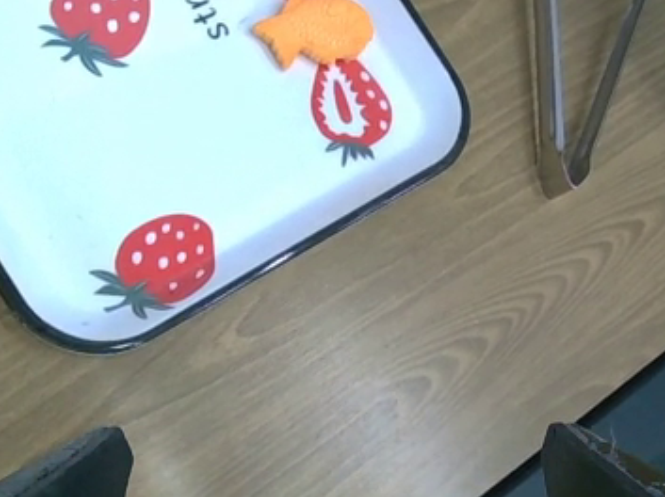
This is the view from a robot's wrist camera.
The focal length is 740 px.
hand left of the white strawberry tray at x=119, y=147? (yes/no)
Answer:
No
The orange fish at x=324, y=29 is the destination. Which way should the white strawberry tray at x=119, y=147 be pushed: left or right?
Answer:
Right
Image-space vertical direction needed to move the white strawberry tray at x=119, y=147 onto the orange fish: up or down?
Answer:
Up
